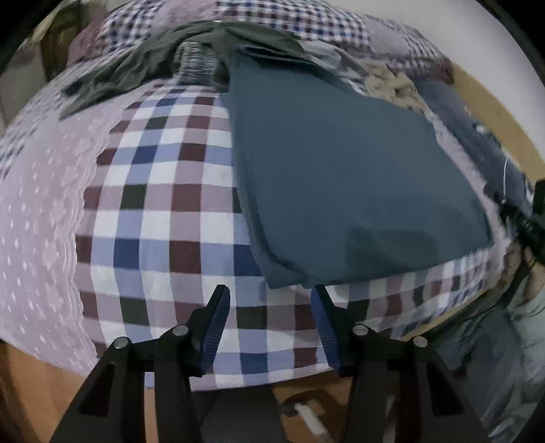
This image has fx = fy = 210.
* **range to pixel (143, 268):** 139 mm.
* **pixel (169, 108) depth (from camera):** 195 mm.
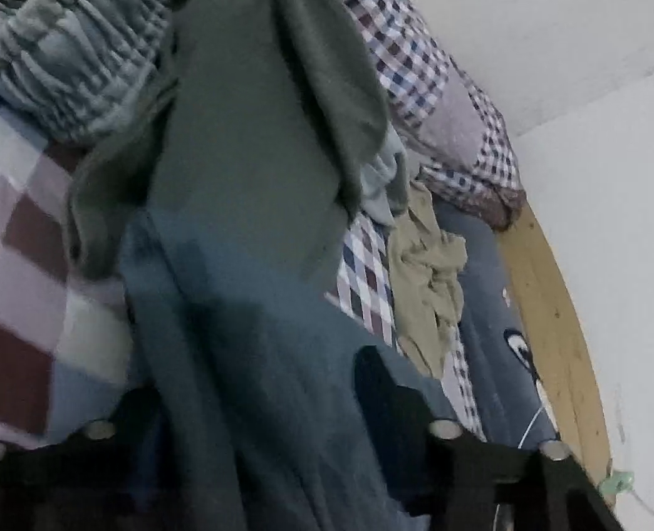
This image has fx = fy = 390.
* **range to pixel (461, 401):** 752 mm.
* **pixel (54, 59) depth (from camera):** 80 mm.
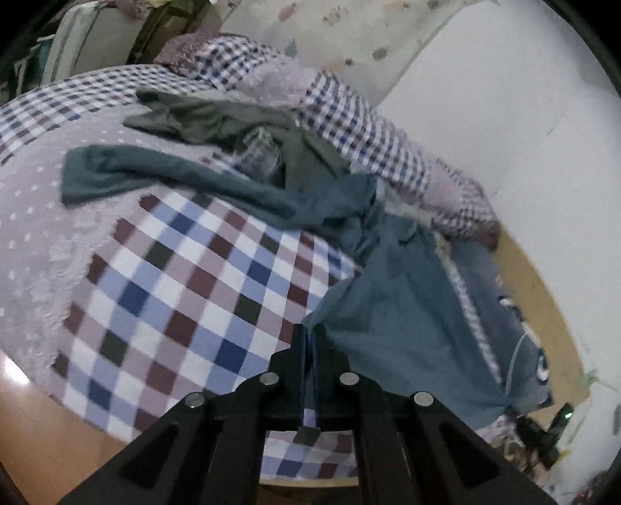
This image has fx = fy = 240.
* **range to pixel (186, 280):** 191 mm.
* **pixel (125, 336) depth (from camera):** 140 mm.
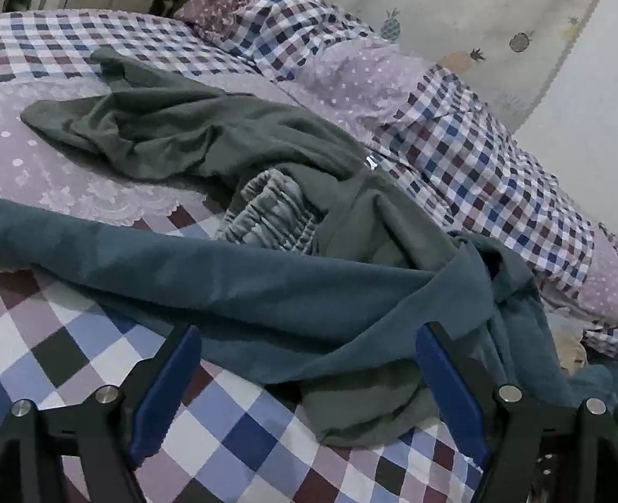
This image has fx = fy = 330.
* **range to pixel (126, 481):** 44 mm.
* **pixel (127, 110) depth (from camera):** 250 mm.
